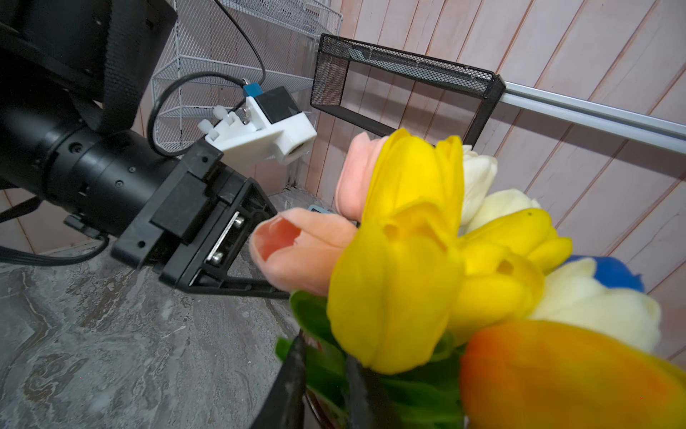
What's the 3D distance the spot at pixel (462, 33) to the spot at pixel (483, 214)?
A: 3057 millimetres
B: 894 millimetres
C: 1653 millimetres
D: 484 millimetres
D: 484 millimetres
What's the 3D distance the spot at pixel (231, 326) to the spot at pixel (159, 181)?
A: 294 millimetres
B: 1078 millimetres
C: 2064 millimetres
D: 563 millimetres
A: 294 millimetres
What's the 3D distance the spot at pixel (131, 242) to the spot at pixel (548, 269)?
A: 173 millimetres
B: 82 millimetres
A: 173 millimetres
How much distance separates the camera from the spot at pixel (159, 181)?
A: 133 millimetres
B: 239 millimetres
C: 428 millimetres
A: 133 millimetres
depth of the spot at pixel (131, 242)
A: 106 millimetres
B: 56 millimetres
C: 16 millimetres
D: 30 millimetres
A: 106 millimetres
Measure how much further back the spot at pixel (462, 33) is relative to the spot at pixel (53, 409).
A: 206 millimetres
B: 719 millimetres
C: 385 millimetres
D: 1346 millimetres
A: 206 millimetres
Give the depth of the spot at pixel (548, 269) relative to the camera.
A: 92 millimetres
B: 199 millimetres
A: 92 millimetres
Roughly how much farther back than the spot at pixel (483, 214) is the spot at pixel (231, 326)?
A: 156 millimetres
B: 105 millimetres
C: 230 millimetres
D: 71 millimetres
C: 230 millimetres
